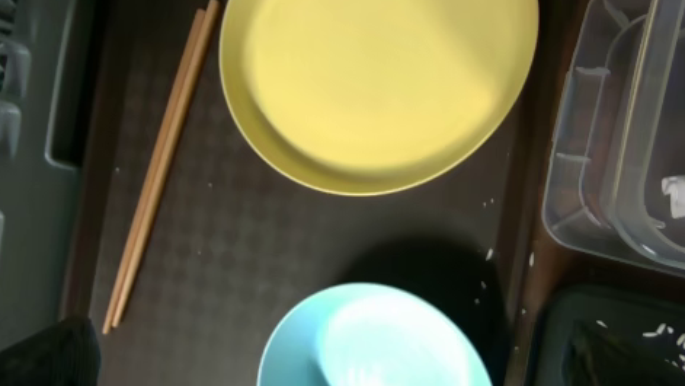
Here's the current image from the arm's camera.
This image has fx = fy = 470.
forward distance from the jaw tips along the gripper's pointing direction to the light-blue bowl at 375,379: 129 mm
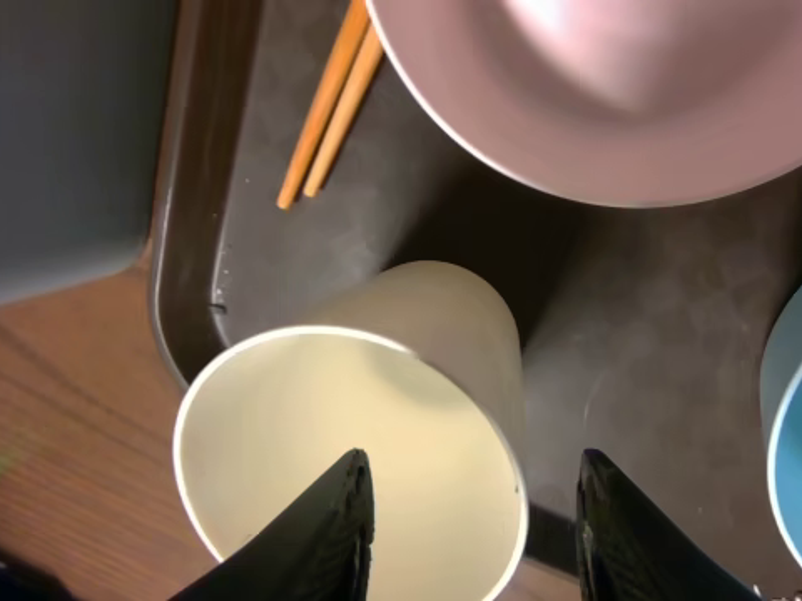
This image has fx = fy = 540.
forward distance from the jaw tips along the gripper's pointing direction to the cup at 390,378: 80 mm
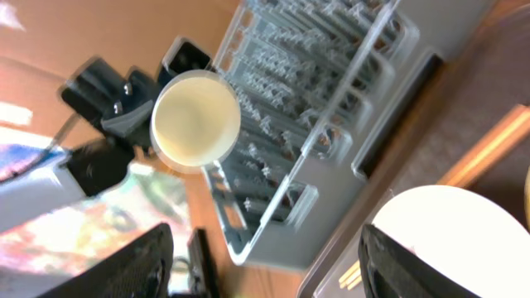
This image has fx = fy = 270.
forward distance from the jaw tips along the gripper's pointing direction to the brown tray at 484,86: 175 mm
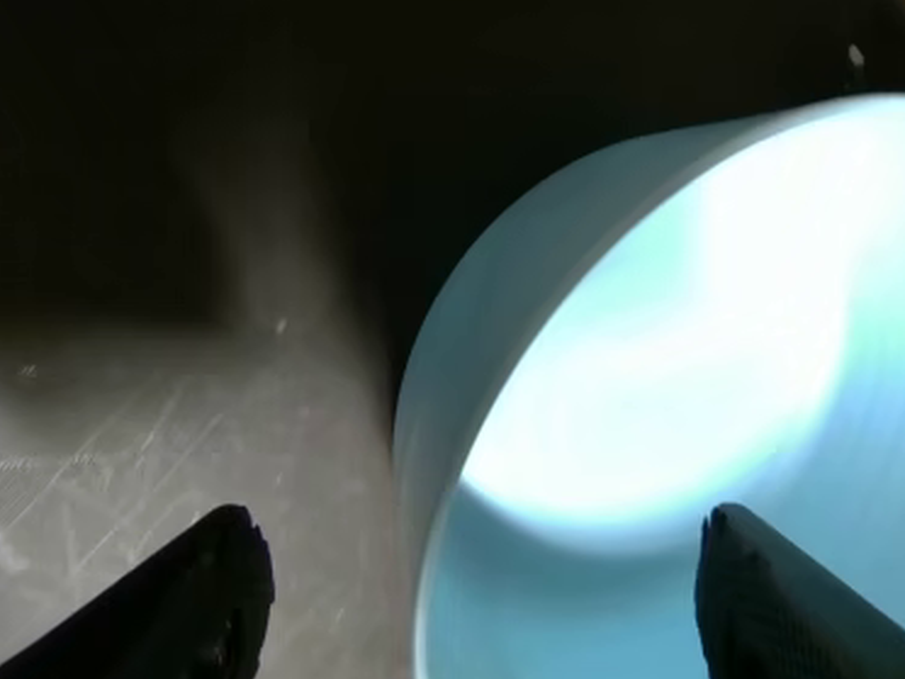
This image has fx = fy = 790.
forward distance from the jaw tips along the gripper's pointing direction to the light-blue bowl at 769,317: 63 mm
